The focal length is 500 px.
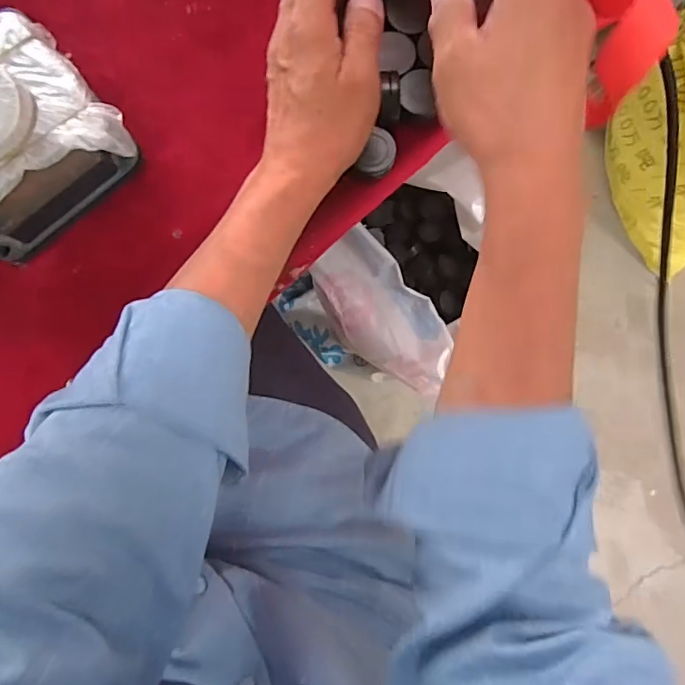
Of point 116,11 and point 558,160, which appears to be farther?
point 116,11

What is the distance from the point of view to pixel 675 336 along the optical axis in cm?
106.0

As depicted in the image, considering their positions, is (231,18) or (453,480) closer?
(453,480)

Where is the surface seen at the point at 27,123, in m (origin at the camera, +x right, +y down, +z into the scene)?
(-0.190, -0.133, 0.291)

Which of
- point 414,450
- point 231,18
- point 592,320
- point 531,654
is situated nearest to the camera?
point 531,654

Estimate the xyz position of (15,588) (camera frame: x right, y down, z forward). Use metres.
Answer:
(-0.123, 0.091, 0.203)

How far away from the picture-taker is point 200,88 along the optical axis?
328 millimetres

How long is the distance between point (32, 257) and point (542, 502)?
13.33 inches

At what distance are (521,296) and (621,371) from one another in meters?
0.966

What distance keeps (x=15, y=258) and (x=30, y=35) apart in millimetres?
144

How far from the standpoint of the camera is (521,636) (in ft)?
0.783

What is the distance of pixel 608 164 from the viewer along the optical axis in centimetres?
95.6

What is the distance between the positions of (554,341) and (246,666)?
26.6 cm

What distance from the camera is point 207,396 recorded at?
25.4 cm

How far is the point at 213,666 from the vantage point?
0.337 metres

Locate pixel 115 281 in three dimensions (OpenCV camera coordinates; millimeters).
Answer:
(-153, -43, 338)

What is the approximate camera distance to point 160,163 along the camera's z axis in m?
0.333

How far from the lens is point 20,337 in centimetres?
34.2

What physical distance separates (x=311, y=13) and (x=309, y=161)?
79mm

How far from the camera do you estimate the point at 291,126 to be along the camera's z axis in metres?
0.275

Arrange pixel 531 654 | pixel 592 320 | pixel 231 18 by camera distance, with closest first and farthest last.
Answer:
pixel 531 654
pixel 231 18
pixel 592 320

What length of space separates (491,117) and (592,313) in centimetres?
96.5

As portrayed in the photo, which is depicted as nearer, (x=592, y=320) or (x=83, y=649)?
(x=83, y=649)
